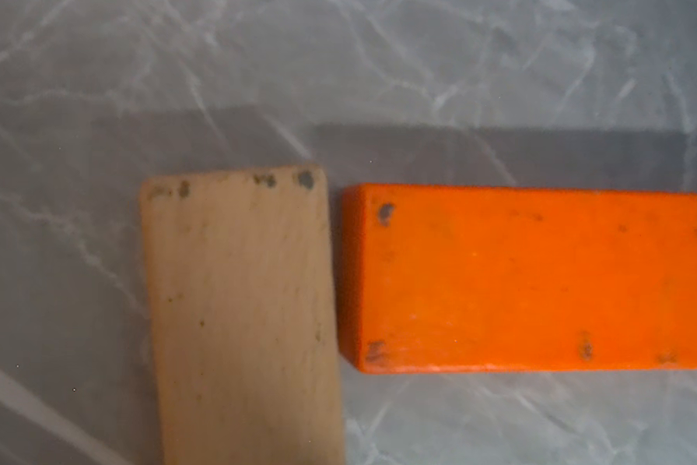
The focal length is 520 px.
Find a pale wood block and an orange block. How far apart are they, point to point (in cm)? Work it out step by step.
Pale wood block: at (246, 408), depth ≈ 8.2 cm
Orange block: at (587, 280), depth ≈ 8.8 cm
Gap across the image ≈ 6.0 cm
Depth gap = 8.8 - 8.2 = 0.6 cm
Total distance = √(gap across the image² + depth gap²) = √(6.0² + 0.6²) = 6.0 cm
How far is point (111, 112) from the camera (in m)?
0.091
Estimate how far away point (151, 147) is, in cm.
9.2
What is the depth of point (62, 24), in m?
0.089
